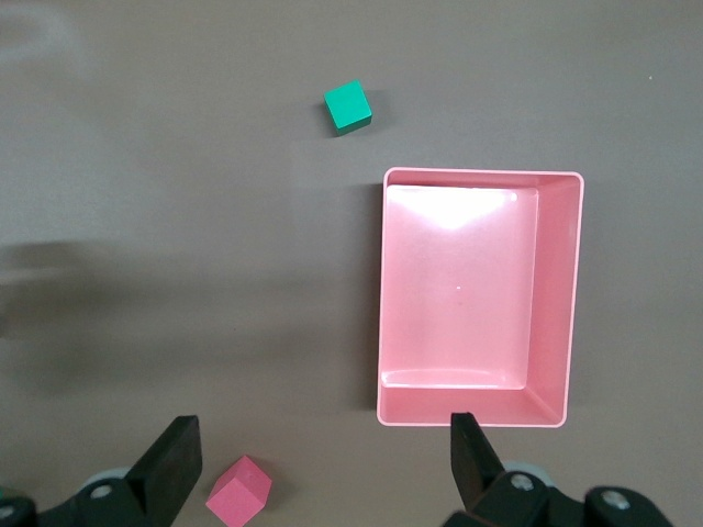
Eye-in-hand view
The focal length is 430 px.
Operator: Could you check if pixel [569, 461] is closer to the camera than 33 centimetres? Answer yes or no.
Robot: no
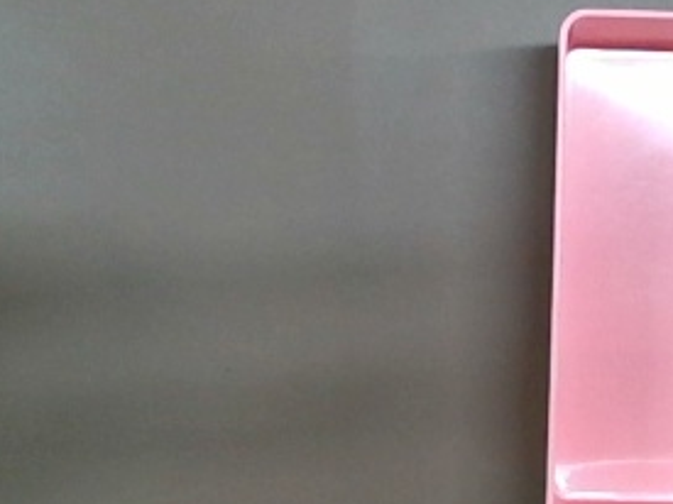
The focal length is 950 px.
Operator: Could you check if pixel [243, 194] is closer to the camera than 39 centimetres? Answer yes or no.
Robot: no
